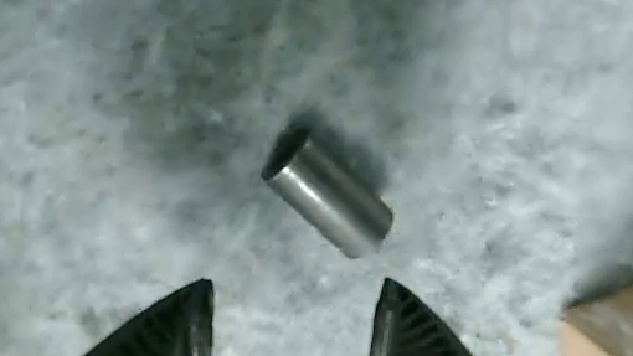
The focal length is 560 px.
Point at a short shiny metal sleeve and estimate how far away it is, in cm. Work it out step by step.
Position in the image: (330, 197)
Opposite edges: (275, 147), (379, 241)
Apparent size = sqrt((379 - 275)**2 + (241 - 147)**2) = 140 px
Physical size ~ 4.1 cm
Distance = focal length * physical size / apparent size = 560 * 4.1 / 140 = 16.4 cm
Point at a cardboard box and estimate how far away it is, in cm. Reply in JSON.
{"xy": [601, 328], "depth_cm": 18.0}
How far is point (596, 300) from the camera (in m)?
0.18
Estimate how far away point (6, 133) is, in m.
0.14
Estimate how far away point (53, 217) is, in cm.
14.6
